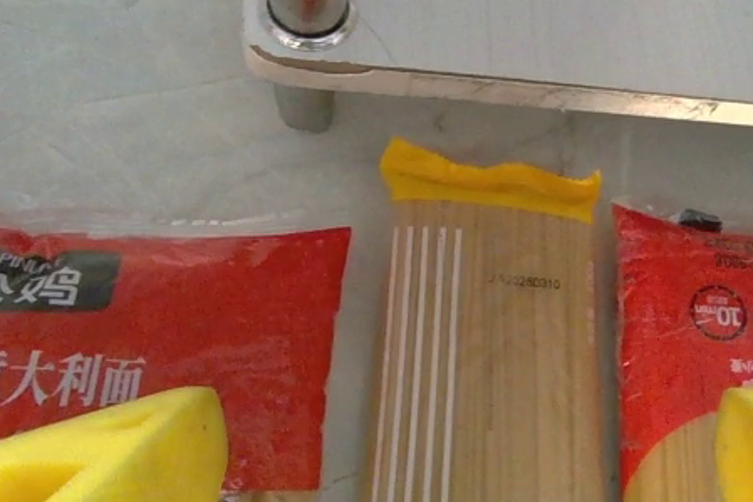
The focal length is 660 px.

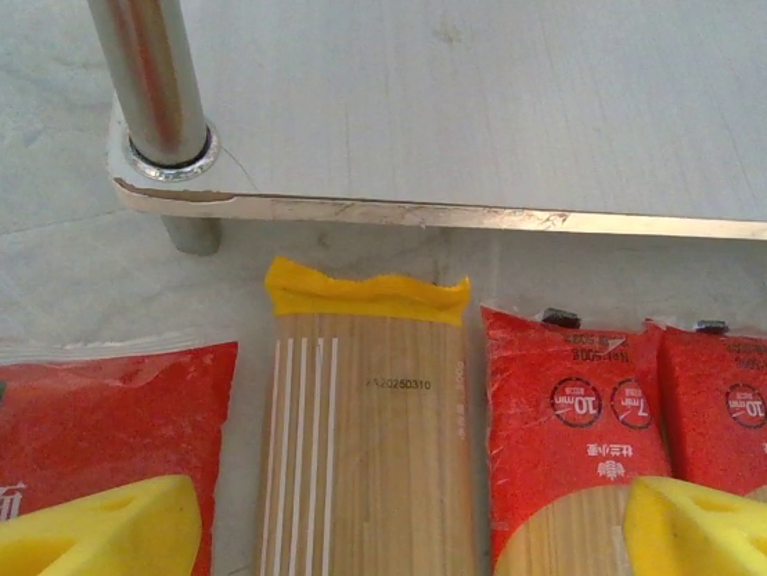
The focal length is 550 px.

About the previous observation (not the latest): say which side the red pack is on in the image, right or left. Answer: right
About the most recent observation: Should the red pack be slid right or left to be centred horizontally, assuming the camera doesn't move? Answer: left
